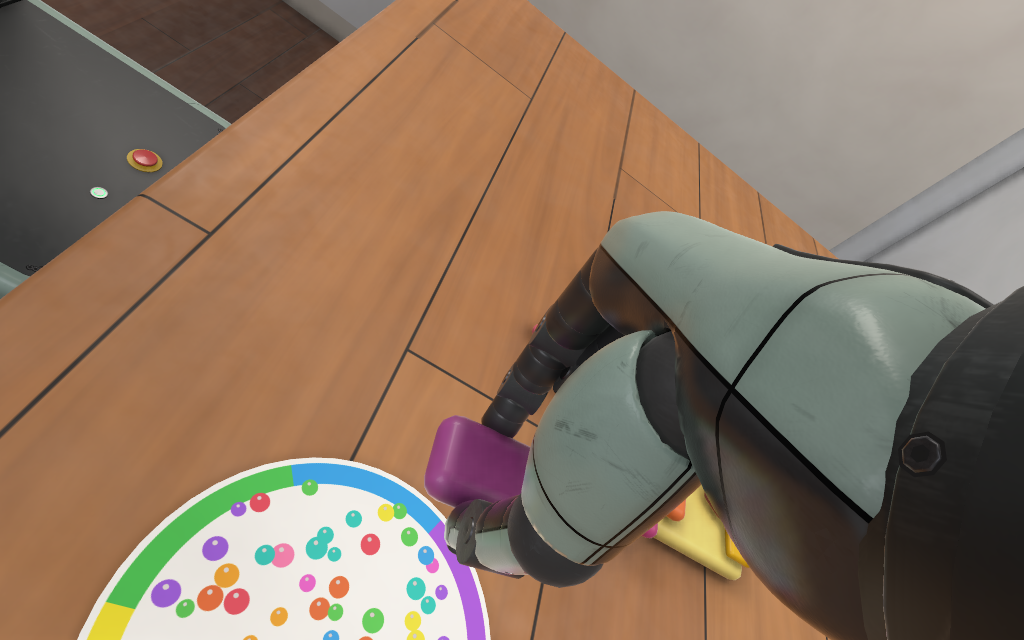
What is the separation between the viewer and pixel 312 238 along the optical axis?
1.312 feet

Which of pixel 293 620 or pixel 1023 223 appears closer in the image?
pixel 293 620

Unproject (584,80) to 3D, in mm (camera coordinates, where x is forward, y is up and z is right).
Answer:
(824, 365, 111)

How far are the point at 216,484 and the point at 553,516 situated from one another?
0.808ft

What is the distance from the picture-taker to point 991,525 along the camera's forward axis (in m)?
0.038

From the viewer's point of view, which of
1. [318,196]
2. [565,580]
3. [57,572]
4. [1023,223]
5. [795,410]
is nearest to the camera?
[795,410]

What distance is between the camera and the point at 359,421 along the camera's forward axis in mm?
347

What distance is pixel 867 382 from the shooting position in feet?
0.188

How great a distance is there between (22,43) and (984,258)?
219.1cm

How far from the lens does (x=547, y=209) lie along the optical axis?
1.932ft

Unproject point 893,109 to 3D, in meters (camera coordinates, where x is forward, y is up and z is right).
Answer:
(1.493, 0.582, 1.055)

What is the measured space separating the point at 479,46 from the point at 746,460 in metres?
0.734

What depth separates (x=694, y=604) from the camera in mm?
419

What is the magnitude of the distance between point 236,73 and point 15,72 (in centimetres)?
66.5

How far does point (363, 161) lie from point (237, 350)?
0.708 feet

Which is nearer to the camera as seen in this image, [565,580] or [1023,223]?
[565,580]

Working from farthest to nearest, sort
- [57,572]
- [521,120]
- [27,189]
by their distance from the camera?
[27,189]
[521,120]
[57,572]

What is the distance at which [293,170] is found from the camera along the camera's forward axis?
1.389ft

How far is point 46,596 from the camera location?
230 millimetres

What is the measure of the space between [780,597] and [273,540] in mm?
279

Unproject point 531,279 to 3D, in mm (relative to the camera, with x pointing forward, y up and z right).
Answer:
(513, 38, 19)

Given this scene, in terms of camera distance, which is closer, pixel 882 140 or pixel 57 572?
pixel 57 572

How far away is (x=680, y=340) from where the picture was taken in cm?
8.4
